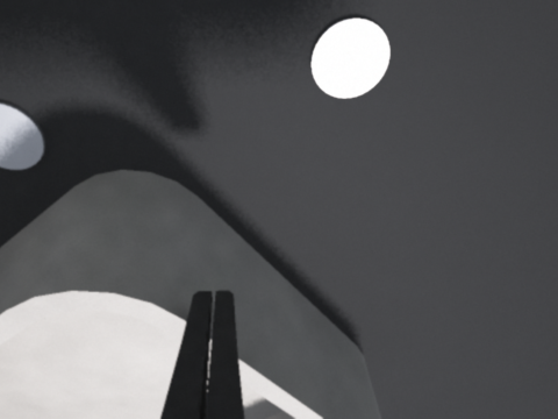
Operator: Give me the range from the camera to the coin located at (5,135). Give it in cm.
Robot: Around 13.7 centimeters.
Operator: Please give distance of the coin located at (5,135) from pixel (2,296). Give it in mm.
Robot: Around 57 millimeters.
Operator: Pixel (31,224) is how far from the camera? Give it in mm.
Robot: Around 159 millimeters.
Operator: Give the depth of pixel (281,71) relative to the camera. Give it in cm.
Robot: Around 13.6 centimeters.
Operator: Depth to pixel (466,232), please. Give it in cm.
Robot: Around 18.7 centimeters.
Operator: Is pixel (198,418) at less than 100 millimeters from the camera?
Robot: Yep.
